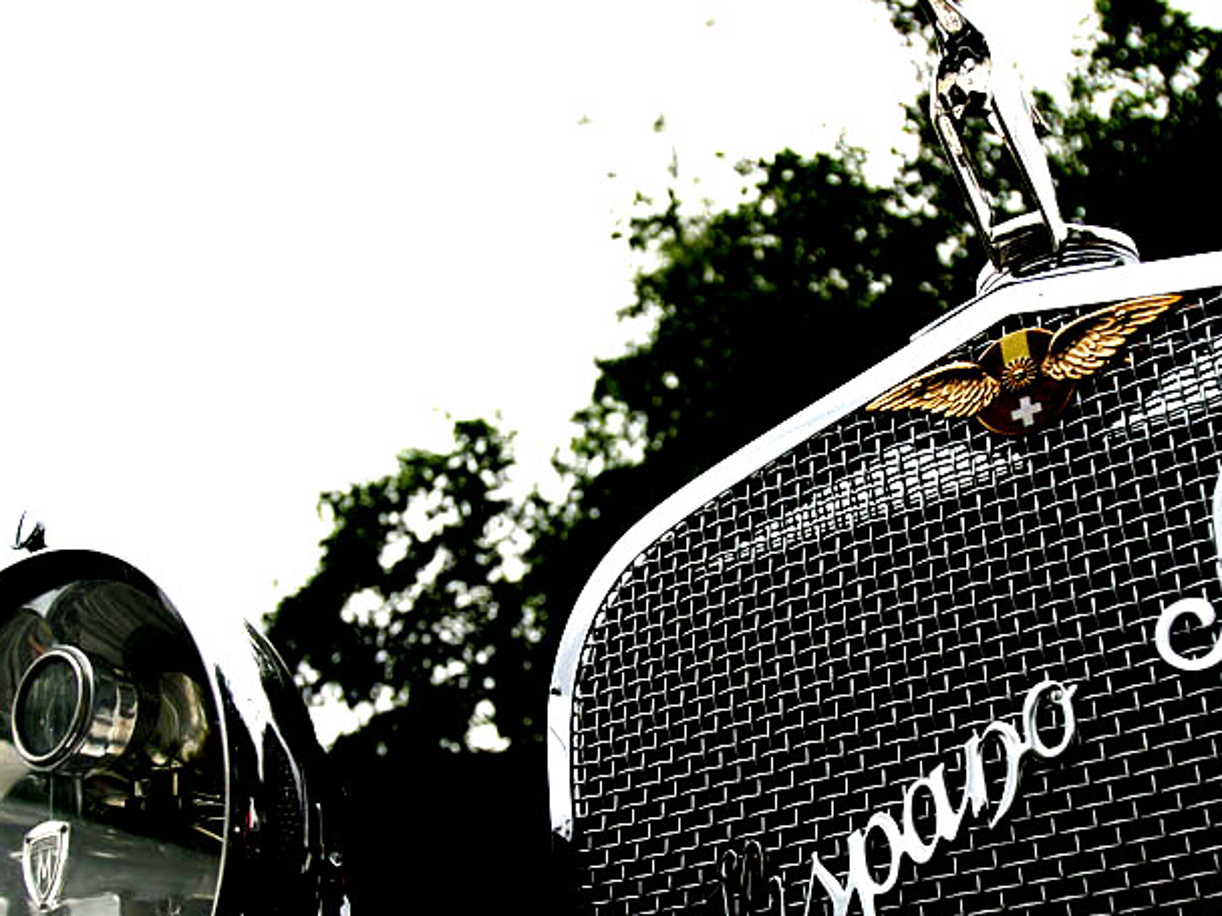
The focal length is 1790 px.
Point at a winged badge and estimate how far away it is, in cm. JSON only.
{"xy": [1025, 369], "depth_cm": 74.5}
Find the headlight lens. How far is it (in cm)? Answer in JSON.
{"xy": [61, 870], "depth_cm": 64.4}
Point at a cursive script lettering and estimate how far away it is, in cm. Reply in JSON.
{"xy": [872, 856], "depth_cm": 69.9}
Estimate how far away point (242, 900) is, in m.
0.602
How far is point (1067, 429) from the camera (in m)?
0.724
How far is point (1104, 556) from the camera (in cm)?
69.1
